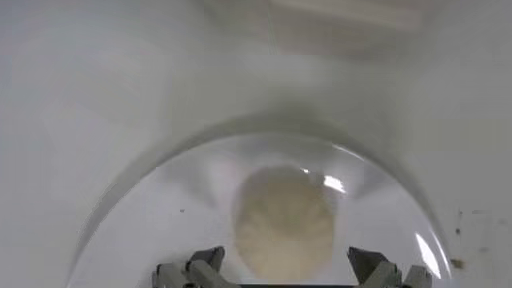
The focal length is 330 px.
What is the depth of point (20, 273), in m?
0.251
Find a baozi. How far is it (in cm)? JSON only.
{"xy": [285, 224], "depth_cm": 27.6}
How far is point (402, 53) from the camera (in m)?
0.304
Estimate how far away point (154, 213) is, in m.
0.256
